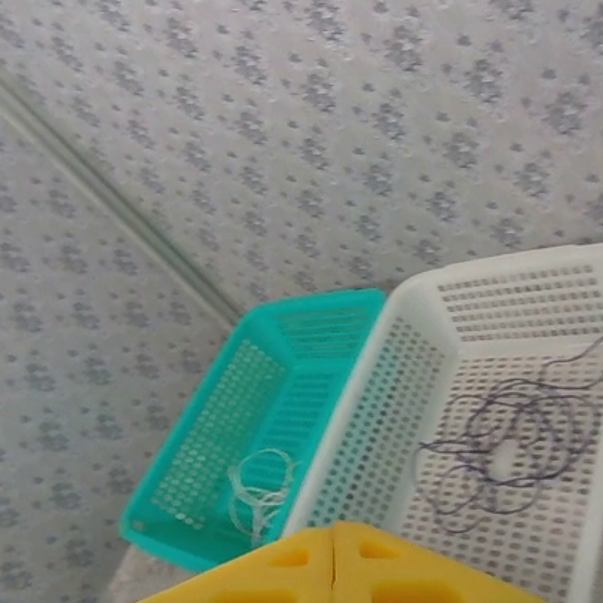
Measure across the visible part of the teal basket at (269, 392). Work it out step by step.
Actual size: about 35.1 cm
Edges: (178, 563), (340, 293)
Size in the image = sqrt((340 - 178)^2 + (563 - 293)^2) = 315 px
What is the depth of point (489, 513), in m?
0.519
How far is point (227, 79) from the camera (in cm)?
68.5
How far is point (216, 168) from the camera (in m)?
0.813
